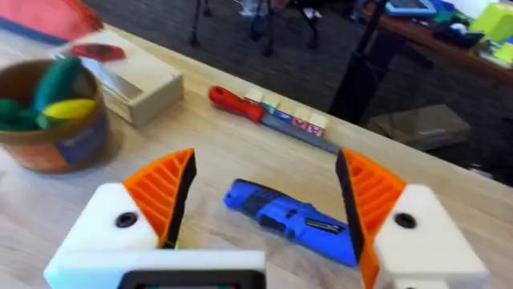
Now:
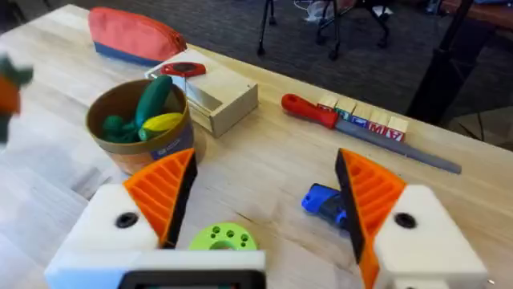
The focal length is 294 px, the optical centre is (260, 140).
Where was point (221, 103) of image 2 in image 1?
[142, 91]
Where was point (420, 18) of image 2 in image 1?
[345, 24]
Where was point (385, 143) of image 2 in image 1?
[306, 137]
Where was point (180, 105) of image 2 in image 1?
[92, 91]
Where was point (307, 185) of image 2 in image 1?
[231, 179]
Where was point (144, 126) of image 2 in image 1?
[45, 113]
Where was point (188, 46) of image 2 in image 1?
[105, 26]
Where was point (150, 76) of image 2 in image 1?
[57, 56]
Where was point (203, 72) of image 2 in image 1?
[122, 57]
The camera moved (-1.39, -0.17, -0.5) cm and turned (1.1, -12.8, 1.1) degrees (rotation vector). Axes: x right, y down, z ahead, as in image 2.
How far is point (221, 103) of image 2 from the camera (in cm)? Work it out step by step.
Same point in image 1: (142, 91)
Lens distortion: small
With the camera's turn undone = (142, 91) rotated by (-1.1, 12.8, -1.1) degrees = (213, 101)
Disparity in x = 213 − 221 = -8 px, too small to triangulate
Depth ≈ 49.6 cm
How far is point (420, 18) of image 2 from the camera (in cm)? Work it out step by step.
Same point in image 1: (345, 24)
Lens distortion: small
With the camera's turn undone = (345, 24) rotated by (-1.1, 12.8, -1.1) degrees = (419, 17)
Disparity in x = 419 − 420 = -1 px, too small to triangulate
Depth ≈ 255.2 cm
